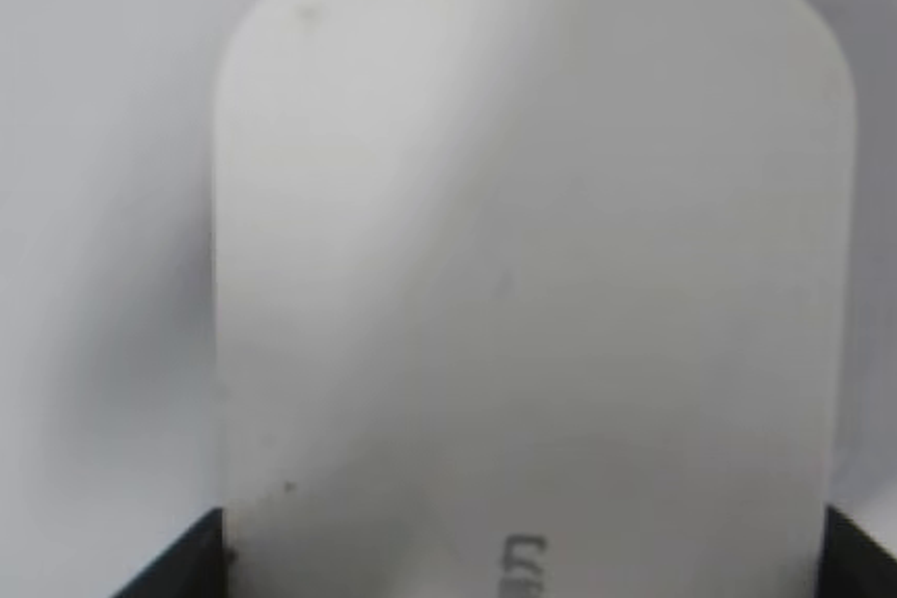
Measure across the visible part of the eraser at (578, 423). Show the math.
Physical span ≈ 6.5 cm
Opposite edges: (225, 423), (835, 423)
Apparent span = 835 − 225 = 610 px
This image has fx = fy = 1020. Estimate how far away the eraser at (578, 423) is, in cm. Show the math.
Depth = focal length × physical span / apparent span = 1020 × 6.5 / 610 = 10.9 cm
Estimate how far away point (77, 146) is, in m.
0.127
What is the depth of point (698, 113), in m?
0.101
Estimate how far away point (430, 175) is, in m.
0.103
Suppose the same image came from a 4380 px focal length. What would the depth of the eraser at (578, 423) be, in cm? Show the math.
Depth = focal length × physical span / apparent span = 4380 × 6.5 / 610 = 46.7 cm
